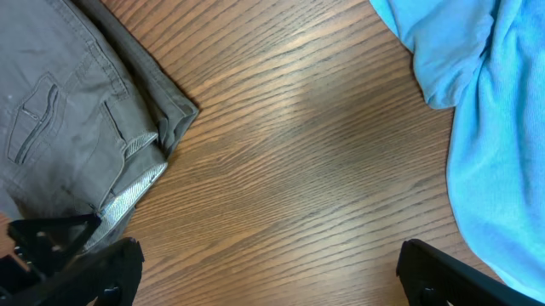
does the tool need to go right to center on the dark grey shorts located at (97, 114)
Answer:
No
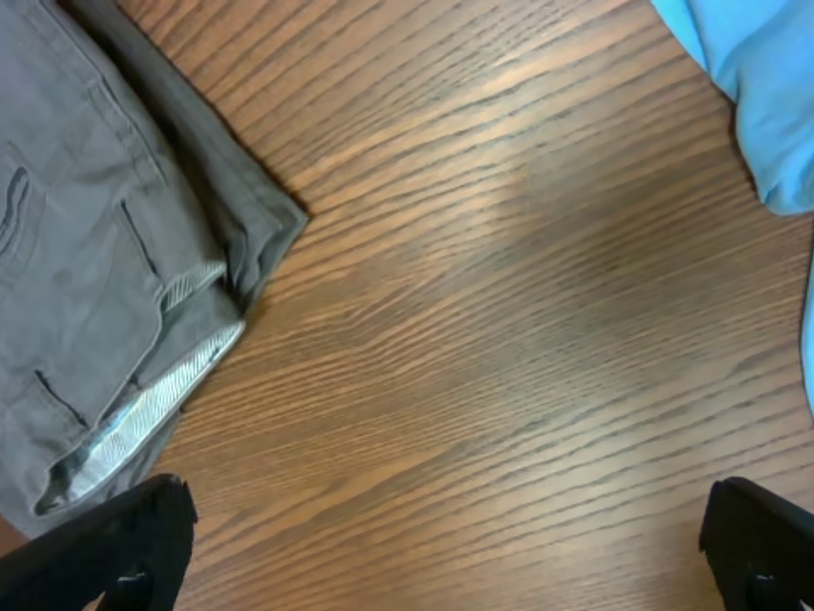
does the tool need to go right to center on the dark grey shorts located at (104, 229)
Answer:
No
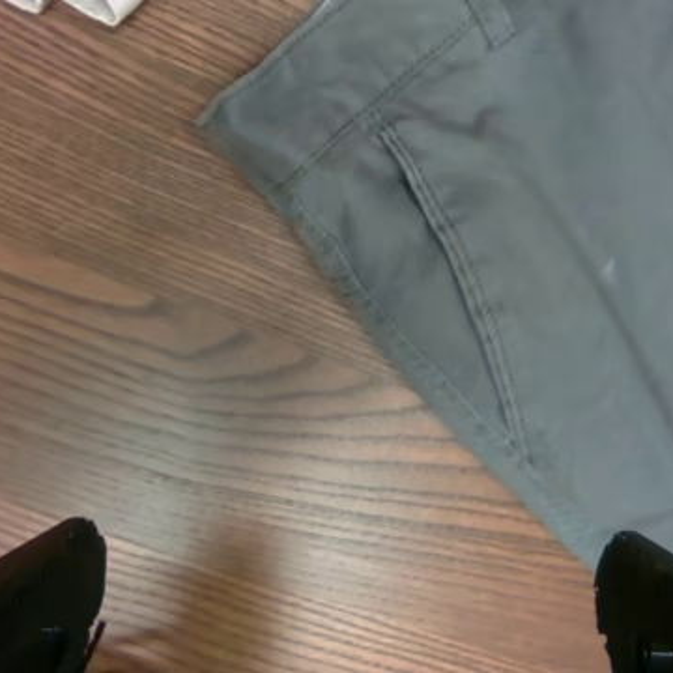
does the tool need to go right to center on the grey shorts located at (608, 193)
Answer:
Yes
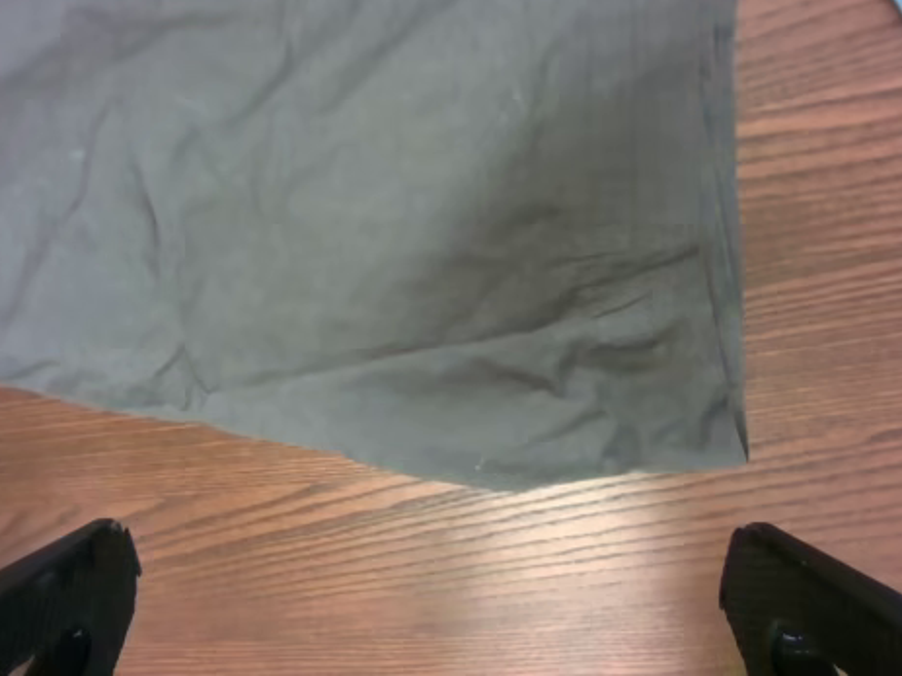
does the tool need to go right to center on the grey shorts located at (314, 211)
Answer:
No
